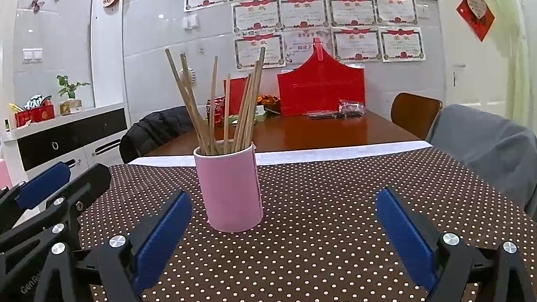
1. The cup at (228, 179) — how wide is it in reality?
about 7.5 centimetres
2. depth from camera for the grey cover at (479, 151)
about 43.1 centimetres
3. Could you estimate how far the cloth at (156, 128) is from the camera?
about 88.9 centimetres
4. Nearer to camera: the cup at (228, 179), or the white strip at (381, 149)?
the cup
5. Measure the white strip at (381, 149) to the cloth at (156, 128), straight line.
about 83.4 centimetres
